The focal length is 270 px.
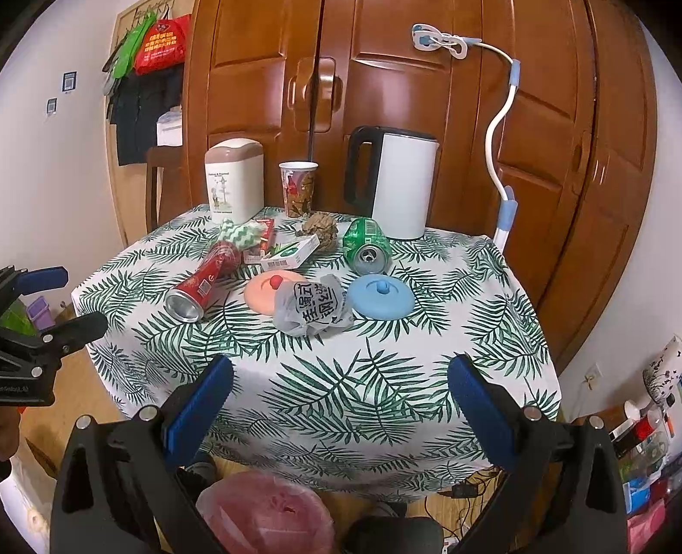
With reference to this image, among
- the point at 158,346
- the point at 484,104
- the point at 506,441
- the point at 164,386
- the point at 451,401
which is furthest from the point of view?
the point at 484,104

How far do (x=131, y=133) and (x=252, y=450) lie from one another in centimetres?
172.1

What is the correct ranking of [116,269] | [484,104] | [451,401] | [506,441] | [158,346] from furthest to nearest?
[484,104] > [116,269] > [158,346] > [451,401] > [506,441]

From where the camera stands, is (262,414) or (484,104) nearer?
(262,414)

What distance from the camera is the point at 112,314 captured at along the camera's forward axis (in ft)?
0.927

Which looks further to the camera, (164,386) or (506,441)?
(164,386)

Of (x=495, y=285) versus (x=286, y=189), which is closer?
(x=495, y=285)

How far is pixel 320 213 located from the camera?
1.447 feet

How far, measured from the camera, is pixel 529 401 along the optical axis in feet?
0.715

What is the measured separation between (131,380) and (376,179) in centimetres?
64.3

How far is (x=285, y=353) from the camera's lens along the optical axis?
0.274m

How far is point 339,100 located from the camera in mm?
522

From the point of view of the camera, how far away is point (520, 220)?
0.594 m

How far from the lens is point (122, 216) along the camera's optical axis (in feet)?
4.843

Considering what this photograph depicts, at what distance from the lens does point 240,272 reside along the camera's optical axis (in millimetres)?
404

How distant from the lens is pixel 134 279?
0.358 metres

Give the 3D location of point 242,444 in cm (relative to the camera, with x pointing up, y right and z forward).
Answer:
(-30.9, -18.2, 39.5)

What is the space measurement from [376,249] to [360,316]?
0.380 ft

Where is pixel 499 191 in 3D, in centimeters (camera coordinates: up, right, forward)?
(17.2, 31.7, 44.6)

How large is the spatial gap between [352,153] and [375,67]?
24.7cm

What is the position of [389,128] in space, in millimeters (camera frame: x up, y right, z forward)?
(286, 94, 449)

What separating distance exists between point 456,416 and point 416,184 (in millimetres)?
416

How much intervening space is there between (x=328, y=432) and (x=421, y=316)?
0.192 metres
